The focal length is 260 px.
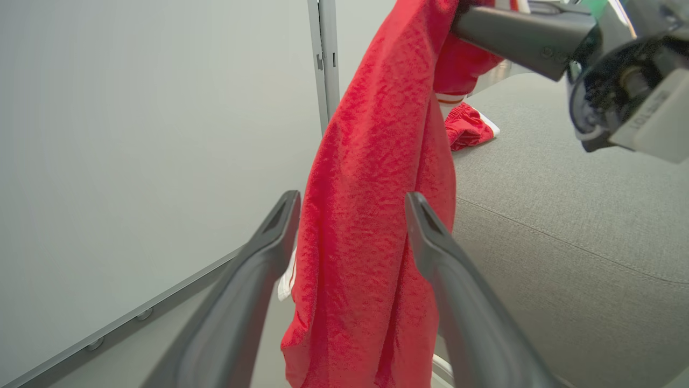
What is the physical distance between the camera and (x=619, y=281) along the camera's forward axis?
0.30 m

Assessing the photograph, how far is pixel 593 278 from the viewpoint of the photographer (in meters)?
0.32

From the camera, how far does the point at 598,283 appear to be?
31.6 cm

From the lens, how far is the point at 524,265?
14.32 inches

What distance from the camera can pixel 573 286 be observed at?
332 millimetres

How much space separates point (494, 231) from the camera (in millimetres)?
381

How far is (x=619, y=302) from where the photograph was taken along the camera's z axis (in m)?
0.30

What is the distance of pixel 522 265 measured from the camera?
365 mm

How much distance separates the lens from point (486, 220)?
1.268 ft
